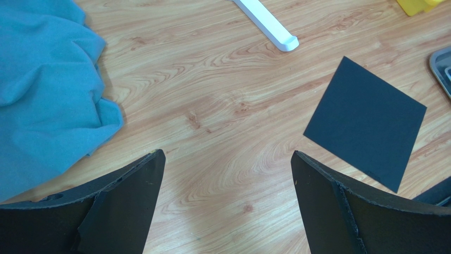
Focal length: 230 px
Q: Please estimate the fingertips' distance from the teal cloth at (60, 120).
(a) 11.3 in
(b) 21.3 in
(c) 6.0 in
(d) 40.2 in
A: a
